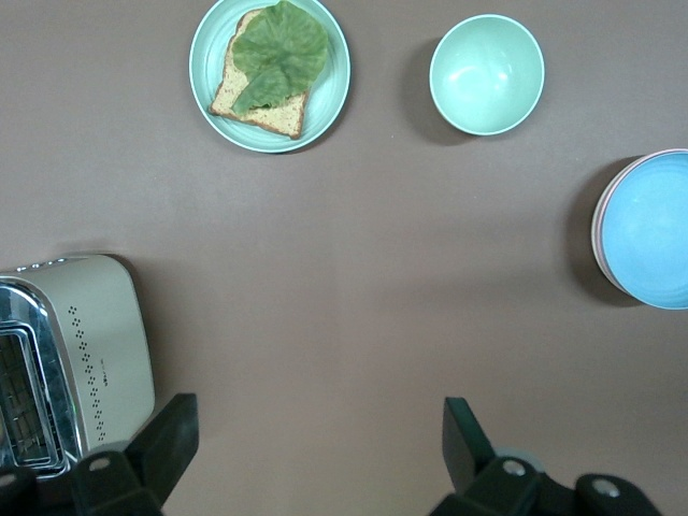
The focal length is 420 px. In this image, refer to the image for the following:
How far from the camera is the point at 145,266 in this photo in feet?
1.879

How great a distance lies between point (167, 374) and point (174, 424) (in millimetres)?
520

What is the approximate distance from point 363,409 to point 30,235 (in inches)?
20.59

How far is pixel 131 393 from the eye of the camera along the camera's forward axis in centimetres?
52.3

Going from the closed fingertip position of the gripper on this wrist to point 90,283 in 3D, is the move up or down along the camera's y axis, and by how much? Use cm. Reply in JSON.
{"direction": "up", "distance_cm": 3.8}

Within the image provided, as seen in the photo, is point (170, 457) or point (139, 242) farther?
point (139, 242)

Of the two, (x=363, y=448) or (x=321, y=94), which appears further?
(x=363, y=448)

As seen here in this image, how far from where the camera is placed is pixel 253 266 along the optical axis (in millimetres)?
572

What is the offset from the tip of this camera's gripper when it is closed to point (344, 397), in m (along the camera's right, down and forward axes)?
(0.006, 0.132, 0.437)

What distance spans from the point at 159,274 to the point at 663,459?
0.781m

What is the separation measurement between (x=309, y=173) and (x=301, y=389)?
12.01 inches

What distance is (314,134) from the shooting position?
53.1 centimetres

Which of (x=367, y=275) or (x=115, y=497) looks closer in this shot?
(x=115, y=497)

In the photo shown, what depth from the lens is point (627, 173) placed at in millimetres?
528

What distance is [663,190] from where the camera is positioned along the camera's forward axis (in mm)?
548

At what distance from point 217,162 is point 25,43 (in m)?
0.281

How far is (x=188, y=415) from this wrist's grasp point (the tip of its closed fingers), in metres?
0.050

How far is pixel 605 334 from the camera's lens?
588mm

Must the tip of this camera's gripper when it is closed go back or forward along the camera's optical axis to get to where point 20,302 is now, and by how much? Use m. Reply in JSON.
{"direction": "forward", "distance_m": 0.236}

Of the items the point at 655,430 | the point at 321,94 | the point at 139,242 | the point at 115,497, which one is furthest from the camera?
the point at 655,430

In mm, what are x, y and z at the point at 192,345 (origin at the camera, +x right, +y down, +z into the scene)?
(-219, 118, 590)

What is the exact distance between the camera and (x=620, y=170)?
21.79 inches

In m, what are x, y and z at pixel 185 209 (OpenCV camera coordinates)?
(-0.219, -0.072, 0.561)

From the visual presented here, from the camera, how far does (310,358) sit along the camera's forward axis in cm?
59.2

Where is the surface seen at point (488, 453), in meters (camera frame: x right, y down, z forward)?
(0.039, 0.053, 0.115)

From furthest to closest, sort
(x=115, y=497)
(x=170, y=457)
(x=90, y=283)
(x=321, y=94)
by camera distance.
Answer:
(x=321, y=94)
(x=90, y=283)
(x=170, y=457)
(x=115, y=497)

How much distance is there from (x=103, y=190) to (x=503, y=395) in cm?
62.7
